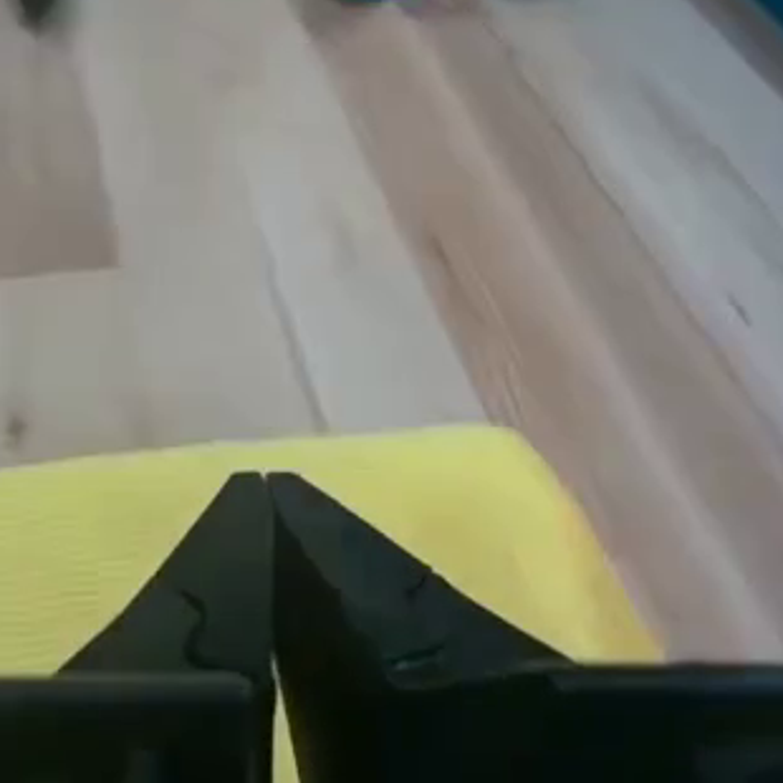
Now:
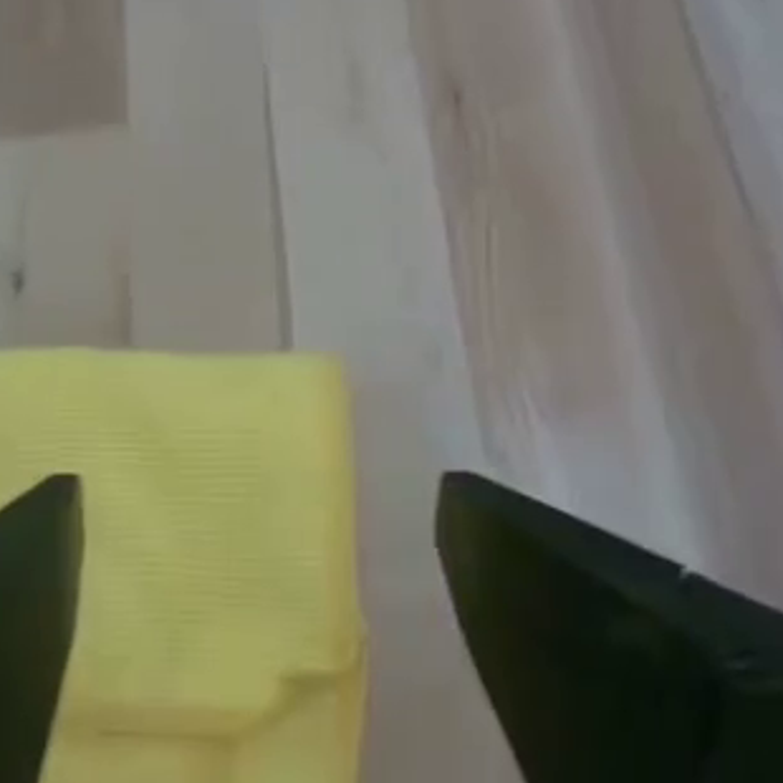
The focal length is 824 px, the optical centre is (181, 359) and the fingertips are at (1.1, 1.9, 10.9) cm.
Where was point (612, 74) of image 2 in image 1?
[568, 238]
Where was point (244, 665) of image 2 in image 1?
out of view
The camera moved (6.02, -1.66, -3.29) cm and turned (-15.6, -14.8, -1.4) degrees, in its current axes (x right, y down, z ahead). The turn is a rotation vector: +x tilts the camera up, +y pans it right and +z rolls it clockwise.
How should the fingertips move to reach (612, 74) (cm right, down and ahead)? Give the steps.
Match in image 1: (568, 238)
Lens distortion: small
Corrected for the turn = (568, 238) rotated by (15.6, 14.8, 1.4) degrees = (935, -42)
Disparity in x = 935 - 612 = 323 px
Pixels from centre = 935 - 181 = 754 px
Depth = (focal length × move right - pixels from centre × move ahead) / disparity = (824 × 6.02 - 754 × (-3.29)) / 323 = (4960.48 - (-2480.66)) / 323 = 7441.14 / 323 = 23.0 cm
Right of the camera ≈ 12.2 cm
Down from the camera ≈ -8.1 cm
Offset = (right, down, depth) - fingertips = (12.2, -8.1, 23.0) - (1.1, 1.9, 10.9) = (11.1, -10.0, 12.1) cm
Between the fingers? no
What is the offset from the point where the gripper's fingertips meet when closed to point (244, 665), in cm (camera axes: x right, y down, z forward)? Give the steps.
Match in image 1: out of view, so can't triangulate
Estimated depth ≈ 17.5 cm
Right of the camera = (x - centre x) × depth / focal length = (244 - 181) × 17.5 / 824 = 1.3 cm
Down from the camera = (y - centre y) × depth / focal length = (665 - 359) × 17.5 / 824 = 6.5 cm
Offset = (right, down, depth) - fingertips = (1.3, 6.5, 17.5) - (1.1, 1.9, 10.9) = (0.2, 4.6, 6.6) cm
Between the fingers? no
